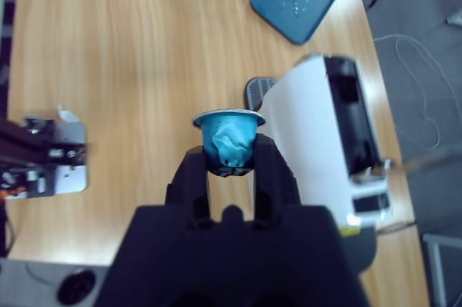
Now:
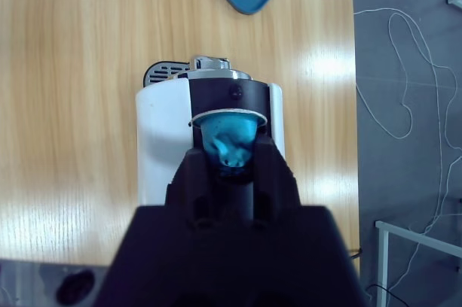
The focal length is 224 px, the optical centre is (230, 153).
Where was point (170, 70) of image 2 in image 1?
[260, 82]
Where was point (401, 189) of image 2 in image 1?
[442, 200]
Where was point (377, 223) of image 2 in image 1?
[425, 236]
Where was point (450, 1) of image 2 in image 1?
[449, 21]
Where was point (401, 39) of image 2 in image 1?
[410, 60]
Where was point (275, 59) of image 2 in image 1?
hidden
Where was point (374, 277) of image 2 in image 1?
[431, 295]
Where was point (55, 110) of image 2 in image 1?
[192, 113]
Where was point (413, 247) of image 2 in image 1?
out of view
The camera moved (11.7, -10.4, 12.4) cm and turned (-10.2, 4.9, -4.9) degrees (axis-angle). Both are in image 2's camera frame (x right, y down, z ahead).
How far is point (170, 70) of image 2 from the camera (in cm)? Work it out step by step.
Same point in image 1: (260, 82)
Lens distortion: small
Corrected for the turn = (260, 82) rotated by (10.2, -4.9, 4.9) degrees = (250, 38)
Shift in x = 250 - 170 = 80 px
Pixels from centre = 250 - 230 = 20 px
Depth = (focal length × move right - pixels from centre × move ahead) / shift = (224 × 11.7 - 20 × 12.4) / 80 = (2620.8 - 248) / 80 = 2372.8 / 80 = 29.7 cm
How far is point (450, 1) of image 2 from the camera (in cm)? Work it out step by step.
Same point in image 1: (449, 21)
Lens distortion: too large to triangulate
Estimated depth ≈ 190.0 cm
